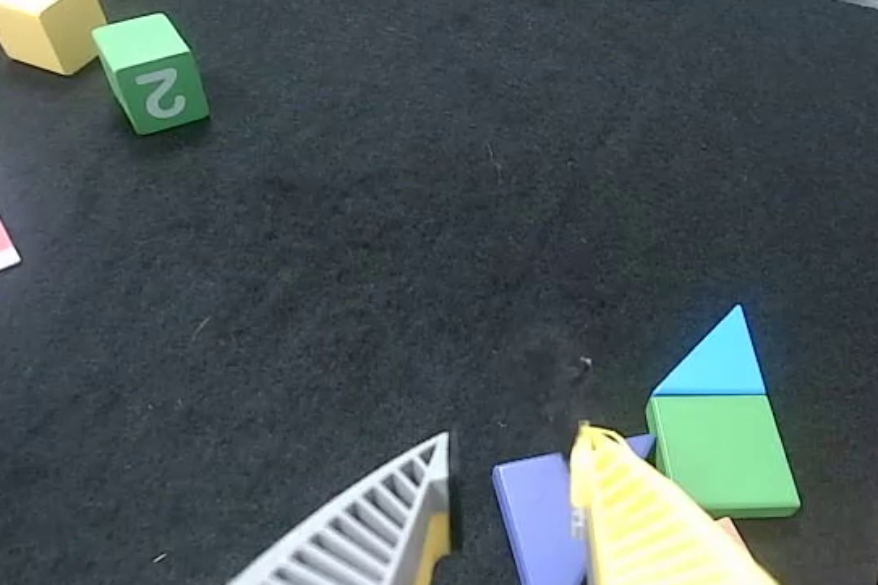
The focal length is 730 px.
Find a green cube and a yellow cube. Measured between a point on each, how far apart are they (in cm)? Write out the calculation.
Green cube: pixel (151, 73), depth ≈ 25.6 cm
Yellow cube: pixel (47, 18), depth ≈ 26.7 cm
Gap across the image ≈ 4.9 cm
Depth gap = 26.7 - 25.6 = 1.1 cm
Straight-line distance = sqrt(gap across the image^2 + depth gap^2) = sqrt(4.9^2 + 1.1^2) = 5.0 cm
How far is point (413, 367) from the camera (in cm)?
21.7
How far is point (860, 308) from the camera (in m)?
0.241
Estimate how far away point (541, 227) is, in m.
0.254
